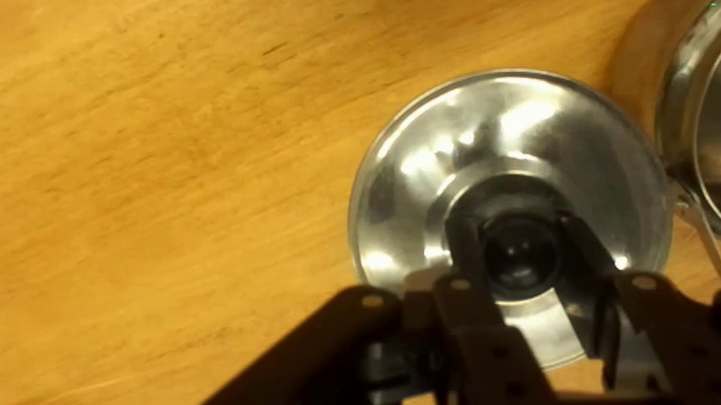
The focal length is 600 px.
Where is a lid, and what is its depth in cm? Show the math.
Position in the image: (507, 125)
Opposite edges: (353, 188), (660, 163)
Span in pixels = sqrt((660 - 353)**2 + (188 - 163)**2) = 308 px
Actual span ~ 9.2 cm
Depth = focal length * actual span / span in pixels = 600 * 9.2 / 308 = 17.9 cm
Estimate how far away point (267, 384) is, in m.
0.094
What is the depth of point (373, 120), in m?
0.275
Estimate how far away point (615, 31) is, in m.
0.263
